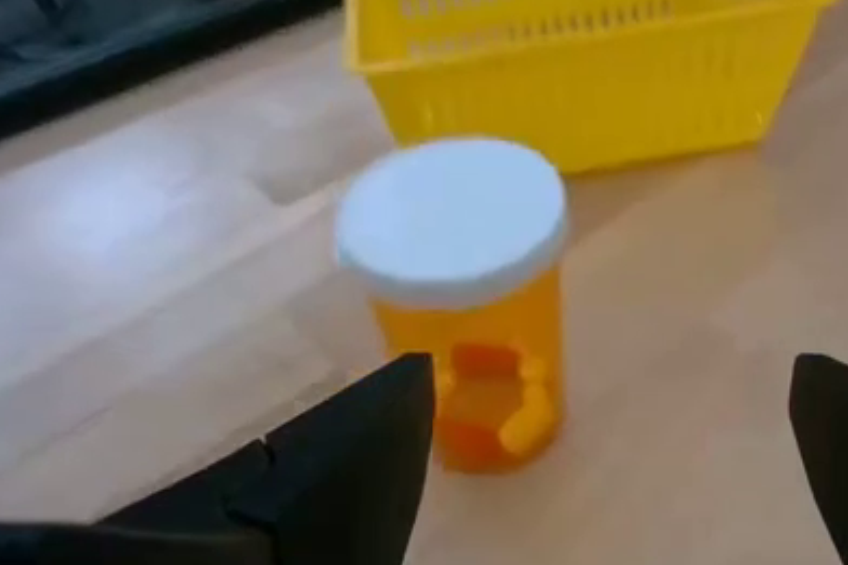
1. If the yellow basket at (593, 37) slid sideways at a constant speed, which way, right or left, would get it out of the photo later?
left
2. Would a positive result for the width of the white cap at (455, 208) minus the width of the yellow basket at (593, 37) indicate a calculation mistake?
yes
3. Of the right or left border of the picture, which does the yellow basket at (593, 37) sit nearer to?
right
